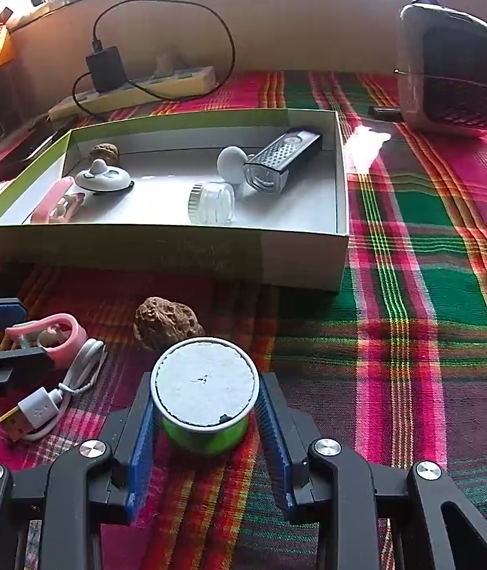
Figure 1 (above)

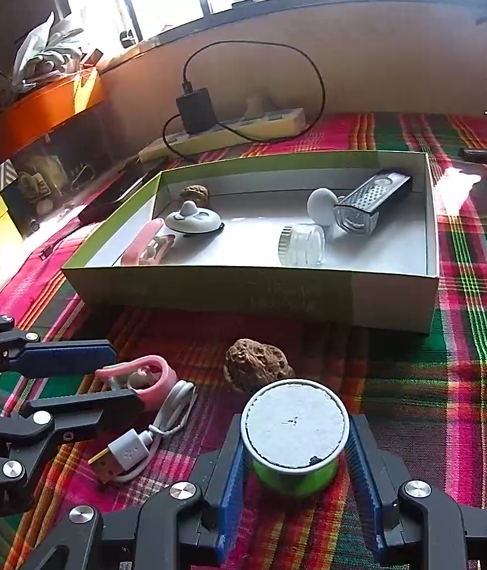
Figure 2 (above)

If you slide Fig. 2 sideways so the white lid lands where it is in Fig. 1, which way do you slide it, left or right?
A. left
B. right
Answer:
A. left
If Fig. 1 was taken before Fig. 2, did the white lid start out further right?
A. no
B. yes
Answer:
A. no
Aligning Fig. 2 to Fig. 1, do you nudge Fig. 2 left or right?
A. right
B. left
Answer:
B. left
